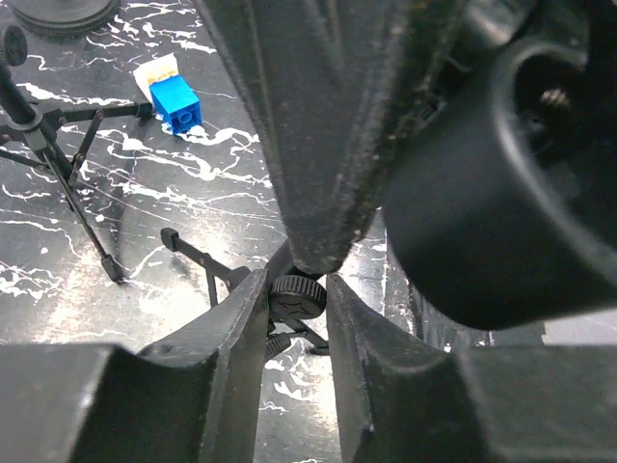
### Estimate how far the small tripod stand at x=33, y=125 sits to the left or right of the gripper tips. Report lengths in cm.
Roughly 18.0 centimeters to the left.

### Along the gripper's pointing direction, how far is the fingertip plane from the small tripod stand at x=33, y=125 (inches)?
Estimated 5.4 inches.

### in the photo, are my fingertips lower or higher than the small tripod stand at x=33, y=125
In the photo, the fingertips appear lower than the small tripod stand at x=33, y=125.

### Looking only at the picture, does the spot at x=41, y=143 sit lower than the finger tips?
No.

